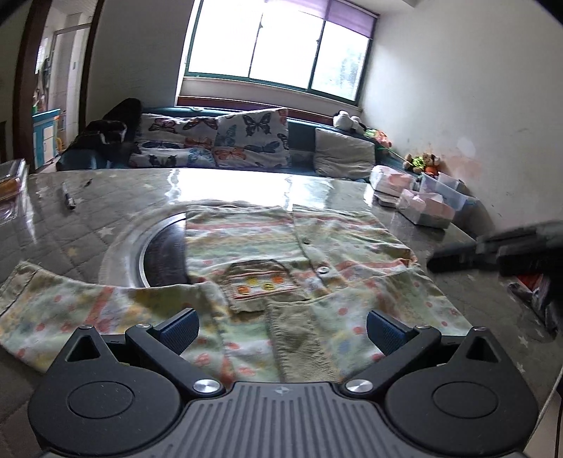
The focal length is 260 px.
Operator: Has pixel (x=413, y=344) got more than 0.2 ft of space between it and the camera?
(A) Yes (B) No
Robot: A
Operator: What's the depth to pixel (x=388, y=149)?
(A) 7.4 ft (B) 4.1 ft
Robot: A
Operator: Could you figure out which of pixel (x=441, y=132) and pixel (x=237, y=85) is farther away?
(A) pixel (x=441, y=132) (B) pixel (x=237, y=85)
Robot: B
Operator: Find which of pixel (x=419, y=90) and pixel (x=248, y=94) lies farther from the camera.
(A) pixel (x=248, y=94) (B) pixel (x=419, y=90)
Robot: A
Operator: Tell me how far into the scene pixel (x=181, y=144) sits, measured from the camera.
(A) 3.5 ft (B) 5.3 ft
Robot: B
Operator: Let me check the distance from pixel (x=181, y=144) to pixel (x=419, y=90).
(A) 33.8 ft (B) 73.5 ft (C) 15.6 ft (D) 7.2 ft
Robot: D
